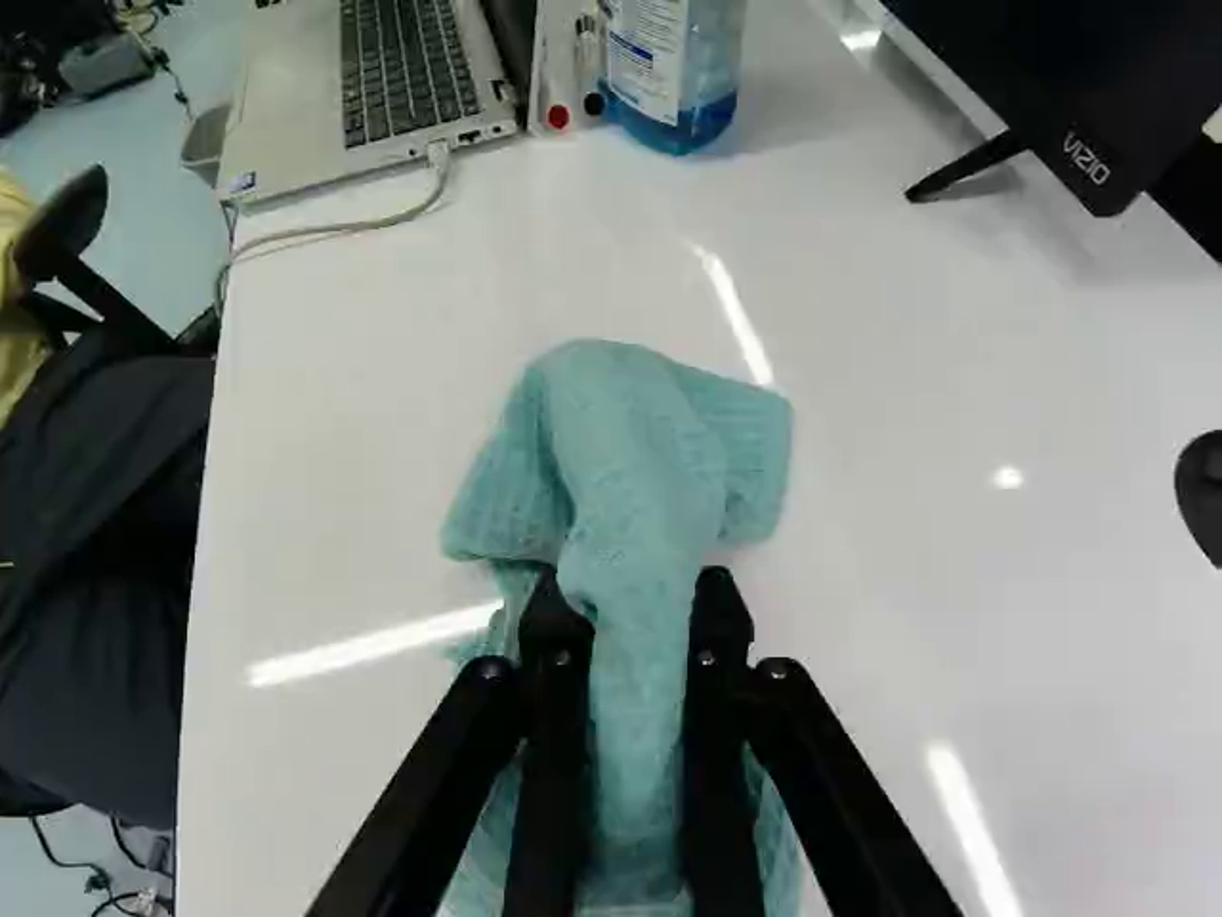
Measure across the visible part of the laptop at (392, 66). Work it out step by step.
Real span ≈ 22.1 cm
Endpoints: (232, 109), (492, 40)
Span in pixels = √((492 - 232)² + (109 - 40)²) = 269 px
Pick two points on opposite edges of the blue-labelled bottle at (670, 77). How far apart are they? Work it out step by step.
Real span ≈ 8.9 cm
Endpoints: (606, 77), (739, 77)
Span in pixels = 739 - 606 = 133 px
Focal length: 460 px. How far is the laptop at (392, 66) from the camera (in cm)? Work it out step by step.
Depth = focal length × real span / span in pixels = 460 × 22.1 / 269 = 37.8 cm
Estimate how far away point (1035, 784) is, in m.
0.166
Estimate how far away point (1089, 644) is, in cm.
18.4
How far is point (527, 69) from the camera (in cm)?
34.0
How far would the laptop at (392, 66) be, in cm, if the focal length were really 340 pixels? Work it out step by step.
Depth = focal length × real span / span in pixels = 340 × 22.1 / 269 = 27.9 cm
